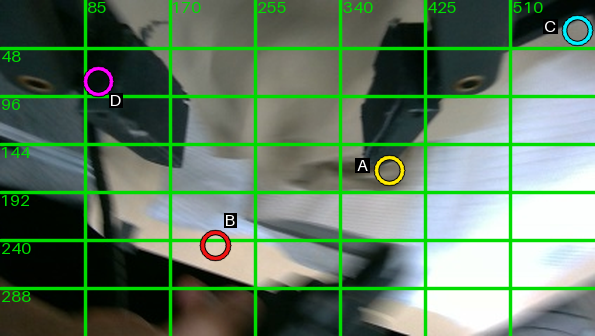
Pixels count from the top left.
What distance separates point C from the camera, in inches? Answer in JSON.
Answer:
{"estimate_in": 8.4}
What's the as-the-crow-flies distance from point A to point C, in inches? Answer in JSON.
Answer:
{"estimate_in": 6.5}
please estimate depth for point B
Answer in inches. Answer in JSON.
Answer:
{"estimate_in": 14.2}
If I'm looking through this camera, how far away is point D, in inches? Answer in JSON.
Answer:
{"estimate_in": 2.7}
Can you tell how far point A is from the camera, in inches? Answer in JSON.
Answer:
{"estimate_in": 11.3}
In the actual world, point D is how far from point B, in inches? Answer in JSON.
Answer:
{"estimate_in": 12.5}
